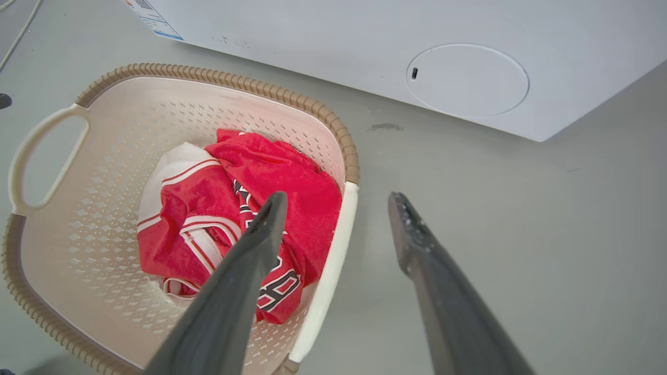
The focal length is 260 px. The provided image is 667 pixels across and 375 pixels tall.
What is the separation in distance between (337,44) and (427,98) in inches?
5.23

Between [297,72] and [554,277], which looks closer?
[554,277]

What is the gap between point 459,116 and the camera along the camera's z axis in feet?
1.104

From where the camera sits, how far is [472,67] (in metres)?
0.256

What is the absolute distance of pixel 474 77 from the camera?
268 mm

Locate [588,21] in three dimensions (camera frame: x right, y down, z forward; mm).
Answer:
(182, -117, 171)

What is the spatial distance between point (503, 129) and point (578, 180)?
11.7 cm

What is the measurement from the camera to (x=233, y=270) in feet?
0.243

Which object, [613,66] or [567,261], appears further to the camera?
[567,261]

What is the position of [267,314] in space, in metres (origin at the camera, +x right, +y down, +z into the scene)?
(-0.067, 0.132, 0.262)

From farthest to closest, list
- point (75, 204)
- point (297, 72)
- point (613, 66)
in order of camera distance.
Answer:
point (297, 72) → point (75, 204) → point (613, 66)

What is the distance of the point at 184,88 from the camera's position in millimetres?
283

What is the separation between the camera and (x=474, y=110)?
314 millimetres

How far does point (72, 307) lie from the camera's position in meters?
0.233

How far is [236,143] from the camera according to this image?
0.996 ft

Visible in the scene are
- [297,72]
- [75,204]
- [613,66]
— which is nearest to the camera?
[613,66]

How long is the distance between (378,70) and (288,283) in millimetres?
273

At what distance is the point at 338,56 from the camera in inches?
12.91

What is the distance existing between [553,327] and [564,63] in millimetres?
276

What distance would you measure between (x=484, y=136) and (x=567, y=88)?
0.399 ft

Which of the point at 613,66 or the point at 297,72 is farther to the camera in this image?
the point at 297,72

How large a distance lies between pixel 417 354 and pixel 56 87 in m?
0.780

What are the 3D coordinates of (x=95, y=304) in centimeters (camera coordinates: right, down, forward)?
(-23.9, 12.1, 24.9)
